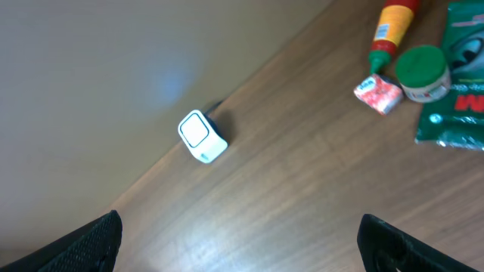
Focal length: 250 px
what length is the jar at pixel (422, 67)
99 mm
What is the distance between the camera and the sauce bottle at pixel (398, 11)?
484 mm
